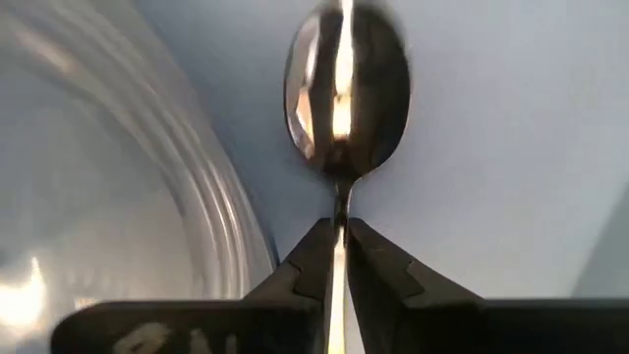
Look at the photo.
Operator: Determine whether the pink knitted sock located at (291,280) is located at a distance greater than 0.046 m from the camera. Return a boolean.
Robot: Not visible.
